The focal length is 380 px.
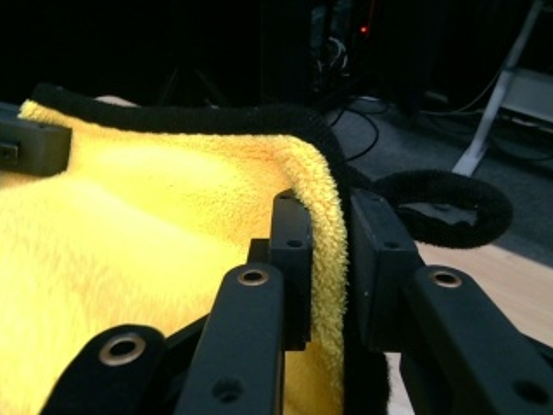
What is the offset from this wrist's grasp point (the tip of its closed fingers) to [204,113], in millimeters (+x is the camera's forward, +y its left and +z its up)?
(17, 39, 39)

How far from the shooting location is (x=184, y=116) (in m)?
0.14

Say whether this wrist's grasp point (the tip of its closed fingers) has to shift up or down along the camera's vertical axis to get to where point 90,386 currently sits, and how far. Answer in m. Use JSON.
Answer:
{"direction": "down", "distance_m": 0.017}

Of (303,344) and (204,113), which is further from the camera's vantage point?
(204,113)

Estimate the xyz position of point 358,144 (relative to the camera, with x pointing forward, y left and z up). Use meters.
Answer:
(1.576, -0.348, 0.267)

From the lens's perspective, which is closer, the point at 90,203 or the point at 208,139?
the point at 208,139

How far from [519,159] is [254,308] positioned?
5.743 feet

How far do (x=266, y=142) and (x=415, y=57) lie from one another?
57.02 inches

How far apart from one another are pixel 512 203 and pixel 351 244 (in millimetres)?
1461

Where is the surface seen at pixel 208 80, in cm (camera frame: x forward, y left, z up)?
(137.1, 24.6, 46.0)

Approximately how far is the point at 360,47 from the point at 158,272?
1866mm

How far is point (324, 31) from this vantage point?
159.5 centimetres

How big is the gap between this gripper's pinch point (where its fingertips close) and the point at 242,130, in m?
0.04

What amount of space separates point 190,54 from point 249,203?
1.35m

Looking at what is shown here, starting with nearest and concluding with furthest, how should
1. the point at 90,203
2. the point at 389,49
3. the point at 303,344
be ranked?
1. the point at 303,344
2. the point at 90,203
3. the point at 389,49

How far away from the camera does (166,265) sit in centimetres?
12.5

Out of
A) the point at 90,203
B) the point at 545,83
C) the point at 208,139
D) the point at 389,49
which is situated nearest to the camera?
the point at 208,139

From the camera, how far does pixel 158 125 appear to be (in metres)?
0.15

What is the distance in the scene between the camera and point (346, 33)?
67.44 inches

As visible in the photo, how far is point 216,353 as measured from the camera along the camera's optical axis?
0.05 m

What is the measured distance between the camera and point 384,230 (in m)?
0.08

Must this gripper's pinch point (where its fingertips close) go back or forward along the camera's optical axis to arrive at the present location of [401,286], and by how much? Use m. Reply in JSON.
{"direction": "back", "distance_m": 0.038}

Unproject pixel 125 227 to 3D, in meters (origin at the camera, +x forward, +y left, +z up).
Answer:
(0.139, 0.055, -0.007)

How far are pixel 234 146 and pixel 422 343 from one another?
0.08 meters

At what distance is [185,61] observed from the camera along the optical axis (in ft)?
4.36

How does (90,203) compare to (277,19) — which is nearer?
(90,203)

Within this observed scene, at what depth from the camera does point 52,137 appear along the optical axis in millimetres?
160
